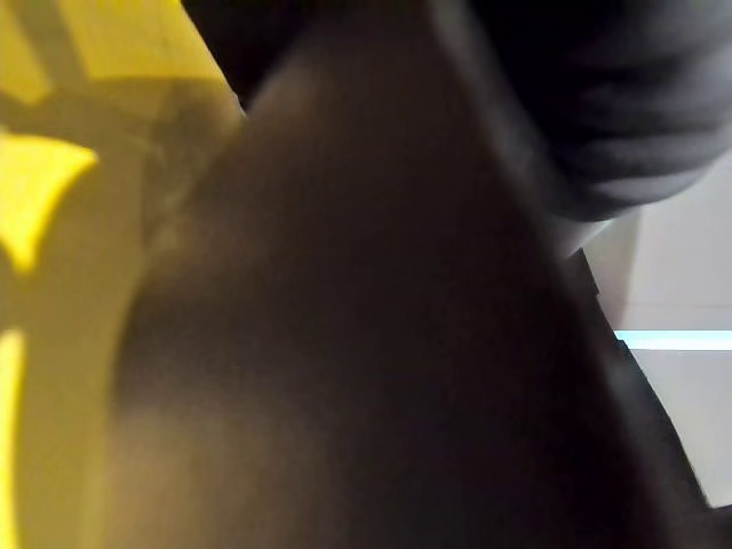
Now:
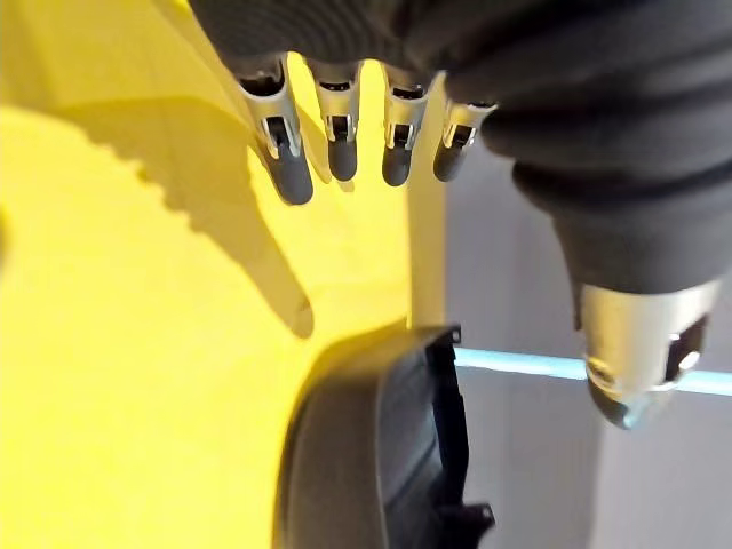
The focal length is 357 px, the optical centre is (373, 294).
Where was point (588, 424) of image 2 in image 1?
hidden
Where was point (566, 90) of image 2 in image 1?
on the gripper
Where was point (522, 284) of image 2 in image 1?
hidden
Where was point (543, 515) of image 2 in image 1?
hidden
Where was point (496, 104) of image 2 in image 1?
on the gripper
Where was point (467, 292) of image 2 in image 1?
hidden
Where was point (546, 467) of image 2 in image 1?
hidden
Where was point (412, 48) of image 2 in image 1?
on the gripper
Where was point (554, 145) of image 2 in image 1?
on the gripper
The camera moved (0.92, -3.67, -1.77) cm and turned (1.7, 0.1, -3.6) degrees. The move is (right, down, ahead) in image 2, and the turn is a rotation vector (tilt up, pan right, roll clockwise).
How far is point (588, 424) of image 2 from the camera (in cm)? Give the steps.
In image 1: hidden, so can't triangulate
Depth ≈ 69.6 cm
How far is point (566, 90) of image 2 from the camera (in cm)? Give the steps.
In image 1: it moves with the camera, so can't triangulate
Depth ≈ 4.7 cm
